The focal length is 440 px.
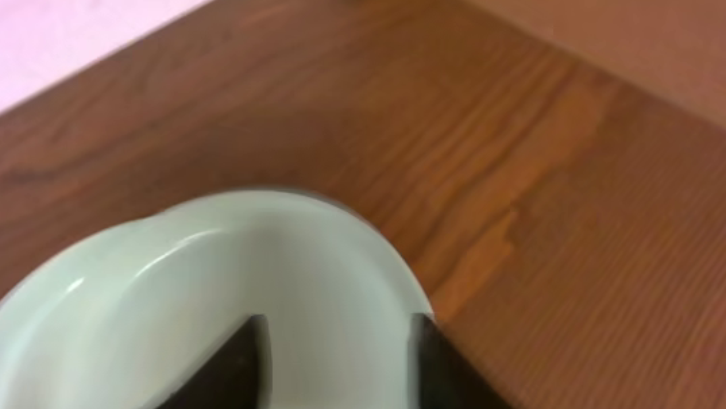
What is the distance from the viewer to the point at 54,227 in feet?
0.899

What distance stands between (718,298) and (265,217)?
256 mm

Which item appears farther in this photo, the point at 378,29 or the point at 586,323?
the point at 378,29

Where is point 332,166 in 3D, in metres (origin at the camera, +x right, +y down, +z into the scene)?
(-0.021, -0.026, 0.300)

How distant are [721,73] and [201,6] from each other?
1.378 feet

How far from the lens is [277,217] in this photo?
0.260 meters

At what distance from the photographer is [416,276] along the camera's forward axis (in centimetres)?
25.7

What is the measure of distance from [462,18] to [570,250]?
226 mm

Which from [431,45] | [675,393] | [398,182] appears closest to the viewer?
[675,393]

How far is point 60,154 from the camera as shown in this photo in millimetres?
306

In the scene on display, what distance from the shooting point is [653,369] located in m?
0.231

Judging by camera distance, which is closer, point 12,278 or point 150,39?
point 12,278

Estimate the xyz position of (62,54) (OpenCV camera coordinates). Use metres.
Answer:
(-0.244, -0.122, 0.334)

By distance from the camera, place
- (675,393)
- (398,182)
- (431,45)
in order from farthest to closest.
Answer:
(431,45), (398,182), (675,393)

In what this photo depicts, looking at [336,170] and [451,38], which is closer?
[336,170]

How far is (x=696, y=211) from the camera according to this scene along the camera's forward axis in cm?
27.9

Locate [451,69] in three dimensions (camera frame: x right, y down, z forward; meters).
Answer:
(0.070, -0.107, 0.349)

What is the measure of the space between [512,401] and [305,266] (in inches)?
4.95

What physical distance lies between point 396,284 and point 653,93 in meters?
0.248

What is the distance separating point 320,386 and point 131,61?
312 millimetres

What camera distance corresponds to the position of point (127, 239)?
0.243 meters

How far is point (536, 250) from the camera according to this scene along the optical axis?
0.265 m

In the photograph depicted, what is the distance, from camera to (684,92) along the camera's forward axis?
0.326m
